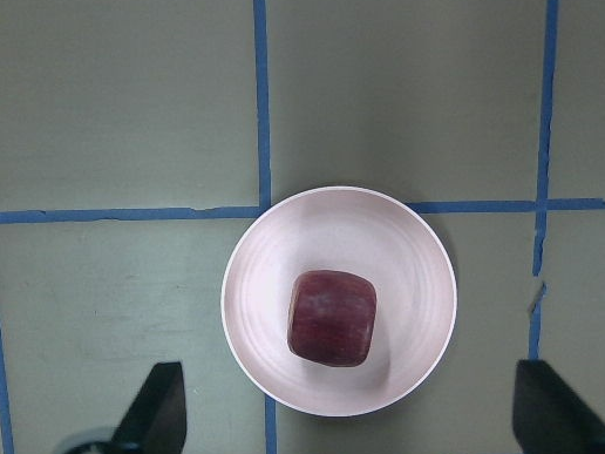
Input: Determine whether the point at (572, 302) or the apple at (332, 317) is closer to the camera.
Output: apple at (332, 317)
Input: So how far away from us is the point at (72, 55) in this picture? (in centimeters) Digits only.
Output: 44.8
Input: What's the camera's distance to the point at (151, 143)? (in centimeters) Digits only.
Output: 45.8
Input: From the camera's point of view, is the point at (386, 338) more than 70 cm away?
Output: No.
